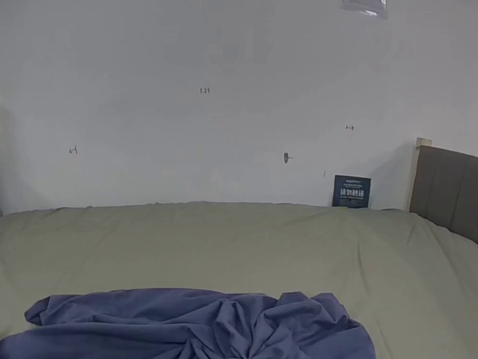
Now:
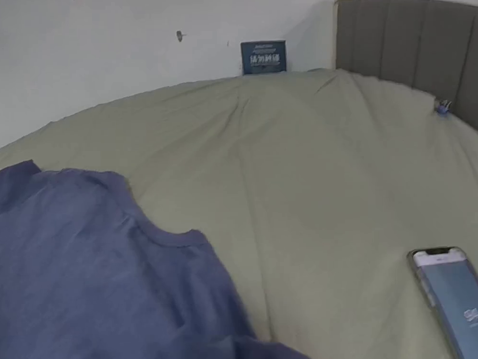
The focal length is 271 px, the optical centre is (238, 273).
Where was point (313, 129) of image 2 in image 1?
[416, 289]
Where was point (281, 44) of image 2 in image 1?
[367, 182]
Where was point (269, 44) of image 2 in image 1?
[358, 180]
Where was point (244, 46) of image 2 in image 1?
[337, 178]
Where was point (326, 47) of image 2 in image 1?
[402, 187]
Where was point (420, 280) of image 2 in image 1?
out of view
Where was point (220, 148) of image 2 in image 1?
[356, 298]
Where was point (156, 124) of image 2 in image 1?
[287, 253]
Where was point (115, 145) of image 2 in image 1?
[255, 265]
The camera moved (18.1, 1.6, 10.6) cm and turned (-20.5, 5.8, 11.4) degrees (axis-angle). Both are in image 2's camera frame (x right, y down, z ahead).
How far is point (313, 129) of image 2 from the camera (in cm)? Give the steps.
In image 1: (416, 289)
Lens distortion: too large to triangulate
Depth by eye ≈ 37.5 cm
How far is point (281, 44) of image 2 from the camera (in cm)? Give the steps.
In image 1: (367, 182)
Lens distortion: too large to triangulate
Depth by eye ≈ 79.6 cm
